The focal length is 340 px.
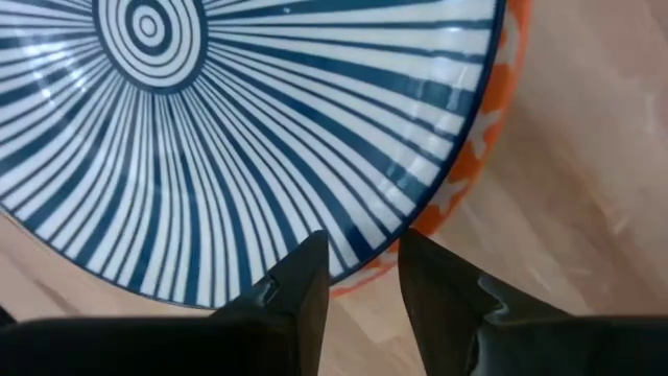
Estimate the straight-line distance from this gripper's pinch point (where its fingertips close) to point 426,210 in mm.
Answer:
24

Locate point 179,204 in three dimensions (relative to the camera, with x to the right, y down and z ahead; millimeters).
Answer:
(-64, 7, 141)

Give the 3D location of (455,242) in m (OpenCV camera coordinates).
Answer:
(0.048, 0.022, 0.133)

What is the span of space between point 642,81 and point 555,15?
32 mm

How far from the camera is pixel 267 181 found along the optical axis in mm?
129

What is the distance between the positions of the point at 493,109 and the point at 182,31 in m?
0.115

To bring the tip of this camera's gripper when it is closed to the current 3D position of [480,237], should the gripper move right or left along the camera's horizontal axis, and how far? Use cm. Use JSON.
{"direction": "right", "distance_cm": 4.5}

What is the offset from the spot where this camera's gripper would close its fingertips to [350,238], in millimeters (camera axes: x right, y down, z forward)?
(-5, -1, 9)

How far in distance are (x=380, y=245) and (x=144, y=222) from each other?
0.102 meters

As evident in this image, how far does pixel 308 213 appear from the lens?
12.4cm

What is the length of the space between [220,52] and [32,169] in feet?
0.336

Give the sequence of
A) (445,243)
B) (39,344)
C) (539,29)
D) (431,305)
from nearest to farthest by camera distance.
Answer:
(39,344)
(431,305)
(539,29)
(445,243)

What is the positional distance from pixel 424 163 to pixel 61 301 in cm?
25.1

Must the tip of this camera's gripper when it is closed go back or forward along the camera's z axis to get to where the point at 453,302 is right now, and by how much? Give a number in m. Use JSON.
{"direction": "back", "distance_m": 0.040}

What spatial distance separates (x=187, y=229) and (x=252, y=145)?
46 mm

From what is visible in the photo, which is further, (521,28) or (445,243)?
(445,243)

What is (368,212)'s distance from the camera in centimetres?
11.6

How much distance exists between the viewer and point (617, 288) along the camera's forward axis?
123 mm

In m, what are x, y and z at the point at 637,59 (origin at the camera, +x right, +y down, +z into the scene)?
(0.088, -0.037, 0.098)

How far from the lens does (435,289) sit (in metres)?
0.077

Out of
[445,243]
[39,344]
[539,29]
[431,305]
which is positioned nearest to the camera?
[39,344]

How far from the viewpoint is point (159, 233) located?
14.4cm

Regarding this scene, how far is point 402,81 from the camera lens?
10.7 centimetres

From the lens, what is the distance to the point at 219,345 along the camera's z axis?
0.035 metres

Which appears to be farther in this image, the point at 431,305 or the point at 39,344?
the point at 431,305

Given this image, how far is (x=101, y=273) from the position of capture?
0.500 ft

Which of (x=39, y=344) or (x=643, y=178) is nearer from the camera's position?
(x=39, y=344)
